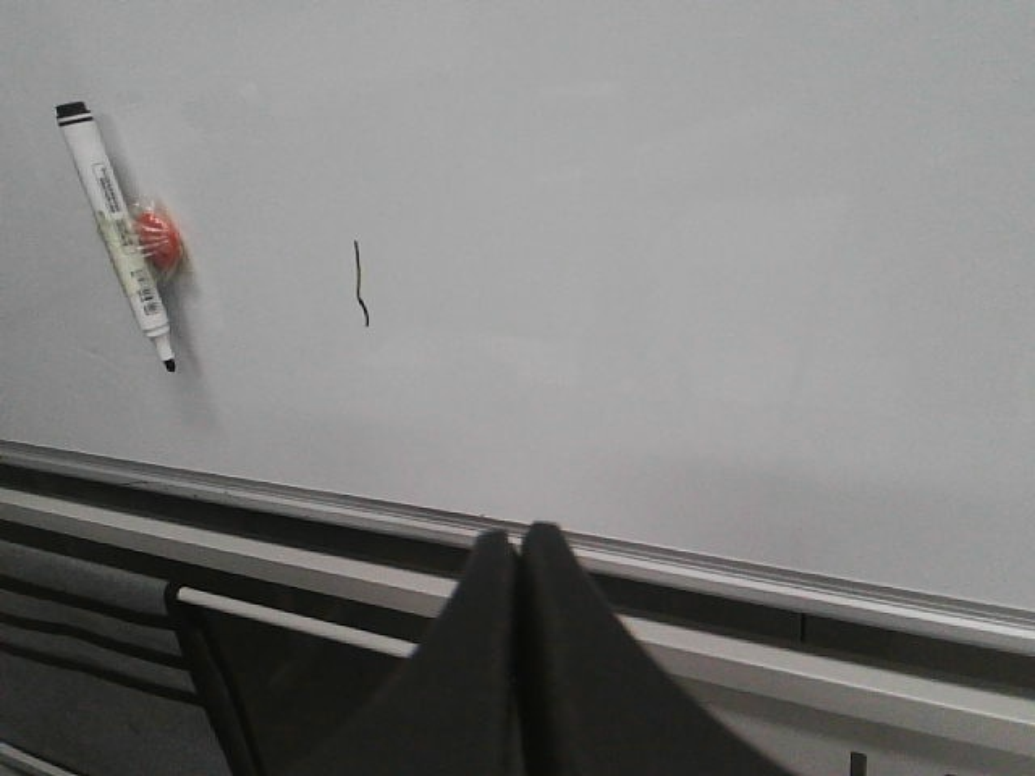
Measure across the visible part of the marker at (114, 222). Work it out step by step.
True size ≈ 13.8 cm
Edges: (69, 103), (171, 370)
Size in the image = √((171 − 69)² + (370 − 103)²) = 286 px
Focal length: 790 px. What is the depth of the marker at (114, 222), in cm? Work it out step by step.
Distance = focal length × true size ÷ size in the image = 790 × 13.8 ÷ 286 = 38.1 cm
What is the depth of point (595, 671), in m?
0.076
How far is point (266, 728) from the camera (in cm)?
64.4
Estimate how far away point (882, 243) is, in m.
0.273
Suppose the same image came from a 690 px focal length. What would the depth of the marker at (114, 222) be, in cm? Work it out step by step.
Distance = focal length × true size ÷ size in the image = 690 × 13.8 ÷ 286 = 33.3 cm
